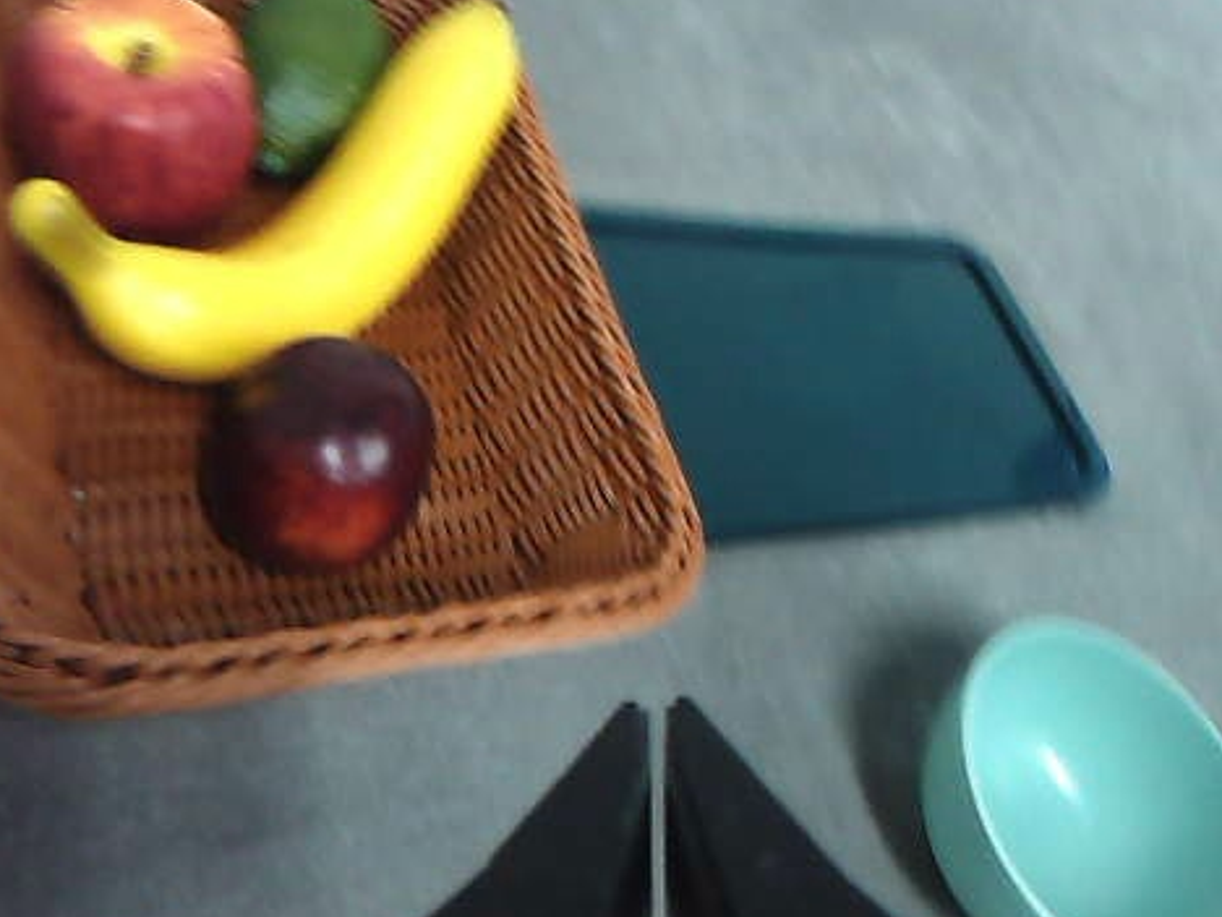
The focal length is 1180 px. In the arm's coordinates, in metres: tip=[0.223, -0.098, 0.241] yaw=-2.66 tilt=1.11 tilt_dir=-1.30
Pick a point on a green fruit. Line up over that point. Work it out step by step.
Green fruit: pixel (309, 50)
Spot straight below the gripper: below the picture
Gap right in the picture ≈ -0.068 m
Gap up in the picture ≈ 0.296 m
Picture right, in the arm's axes = (cos(yaw), sin(yaw)) = (cos(-2.66), sin(-2.66)) = (-0.886, -0.463)
Picture up, in the arm's axes = (-sin(yaw), cos(yaw)) = (0.463, -0.886)
Move = gap right × picture right + gap up × picture up = -0.068 × (-0.886, -0.463) + 0.296 × (0.463, -0.886) = (0.197, -0.231) m
Goal = tip + move = (0.223, -0.098) + (0.197, -0.231) = (0.420, -0.329) m
Distance to move = √(0.197² + (-0.231)²) = 0.304 m
Already lined up (within 0.02 m)? 0.304 ≥ 0.02, so no
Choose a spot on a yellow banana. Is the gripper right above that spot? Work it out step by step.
Yellow banana: pixel (288, 215)
Spot straight below the gripper: below the picture
Gap right in the picture ≈ -0.061 m
Gap up in the picture ≈ 0.241 m
Picture right, in the arm's axes = (cos(yaw), sin(yaw)) = (cos(-2.66), sin(-2.66)) = (-0.886, -0.463)
Picture up, in the arm's axes = (-sin(yaw), cos(yaw)) = (0.463, -0.886)
Move = gap right × picture right + gap up × picture up = -0.061 × (-0.886, -0.463) + 0.241 × (0.463, -0.886) = (0.166, -0.185) m
Goal = tip + move = (0.223, -0.098) + (0.166, -0.185) = (0.389, -0.283) m
Distance to move = √(0.166² + (-0.185)²) = 0.249 m
Lined up (within 0.02 m)? 0.249 ≥ 0.02, so no
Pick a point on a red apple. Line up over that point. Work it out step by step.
Red apple: pixel (137, 100)
Spot straight below the gripper: below the picture
Gap right in the picture ≈ -0.106 m
Gap up in the picture ≈ 0.233 m
Picture right, in the arm's axes = (cos(yaw), sin(yaw)) = (cos(-2.66), sin(-2.66)) = (-0.886, -0.463)
Picture up, in the arm's axes = (-sin(yaw), cos(yaw)) = (0.463, -0.886)
Move = gap right × picture right + gap up × picture up = -0.106 × (-0.886, -0.463) + 0.233 × (0.463, -0.886) = (0.202, -0.157) m
Goal = tip + move = (0.223, -0.098) + (0.202, -0.157) = (0.425, -0.255) m
Distance to move = √(0.202² + (-0.157)²) = 0.256 m
Already lined up (within 0.02 m)? 0.256 ≥ 0.02, so no
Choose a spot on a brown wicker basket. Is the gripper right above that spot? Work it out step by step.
Brown wicker basket: pixel (591, 387)
Spot straight below the gripper: below the picture
Gap right in the picture ≈ 0.041 m
Gap up in the picture ≈ 0.203 m
Picture right, in the arm's axes = (cos(yaw), sin(yaw)) = (cos(-2.66), sin(-2.66)) = (-0.886, -0.463)
Picture up, in the arm's axes = (-sin(yaw), cos(yaw)) = (0.463, -0.886)
Move = gap right × picture right + gap up × picture up = 0.041 × (-0.886, -0.463) + 0.203 × (0.463, -0.886) = (0.058, -0.199) m
Goal = tip + move = (0.223, -0.098) + (0.058, -0.199) = (0.281, -0.297) m
Distance to move = √(0.058² + (-0.199)²) = 0.207 m
Lined up (within 0.02 m)? 0.207 ≥ 0.02, so no
